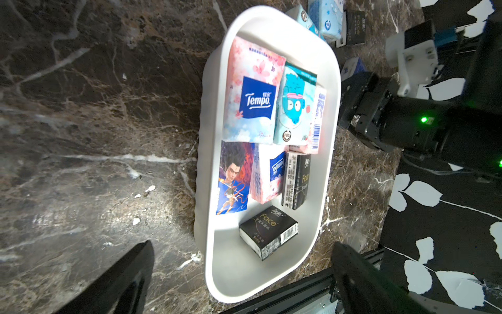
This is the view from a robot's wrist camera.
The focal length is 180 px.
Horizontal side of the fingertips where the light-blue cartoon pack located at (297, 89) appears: right
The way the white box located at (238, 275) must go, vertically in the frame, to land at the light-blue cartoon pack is up.
